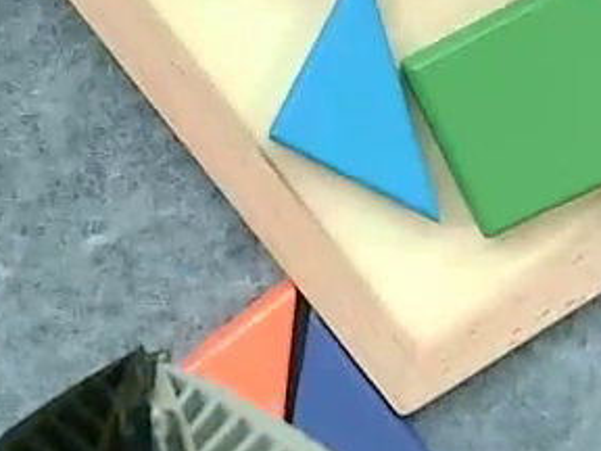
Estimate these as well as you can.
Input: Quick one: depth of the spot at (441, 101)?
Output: 166 mm
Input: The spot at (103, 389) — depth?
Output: 118 mm
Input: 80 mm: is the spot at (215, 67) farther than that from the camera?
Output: yes
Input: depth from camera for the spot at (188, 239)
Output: 182 mm
